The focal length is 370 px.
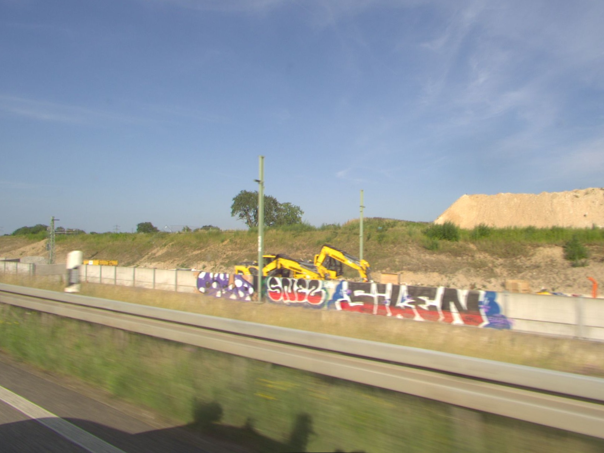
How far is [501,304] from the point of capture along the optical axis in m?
14.6

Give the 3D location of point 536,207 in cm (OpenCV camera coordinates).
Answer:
(3529, -272, 5388)

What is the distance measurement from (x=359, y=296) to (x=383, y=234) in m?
29.8

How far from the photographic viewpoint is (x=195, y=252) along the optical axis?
61.6m

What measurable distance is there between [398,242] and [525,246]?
14.4m

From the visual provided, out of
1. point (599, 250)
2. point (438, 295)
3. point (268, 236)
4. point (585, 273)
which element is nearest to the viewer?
point (438, 295)

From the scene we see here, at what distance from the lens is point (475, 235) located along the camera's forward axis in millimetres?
44889

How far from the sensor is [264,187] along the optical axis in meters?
22.0

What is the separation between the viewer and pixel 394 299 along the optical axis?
676 inches

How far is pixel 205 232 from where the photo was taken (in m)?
74.5

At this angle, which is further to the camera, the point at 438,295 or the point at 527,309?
the point at 438,295

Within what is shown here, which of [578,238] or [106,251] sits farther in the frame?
[106,251]

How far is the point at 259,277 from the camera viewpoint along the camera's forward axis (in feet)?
71.0

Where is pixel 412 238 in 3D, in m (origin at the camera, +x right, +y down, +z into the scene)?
(13.99, 1.43, 46.20)

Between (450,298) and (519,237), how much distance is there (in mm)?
33543

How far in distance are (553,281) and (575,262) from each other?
3.47 m

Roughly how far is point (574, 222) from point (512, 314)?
150ft

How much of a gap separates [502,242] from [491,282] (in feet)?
29.4

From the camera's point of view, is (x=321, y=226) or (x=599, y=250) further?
(x=321, y=226)

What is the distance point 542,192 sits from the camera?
5708cm

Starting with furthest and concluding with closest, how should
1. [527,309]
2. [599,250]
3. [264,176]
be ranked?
[599,250], [264,176], [527,309]

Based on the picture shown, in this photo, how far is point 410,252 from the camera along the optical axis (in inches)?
1701

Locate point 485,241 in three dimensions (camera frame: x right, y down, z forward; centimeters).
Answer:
(2267, 173, 4445)
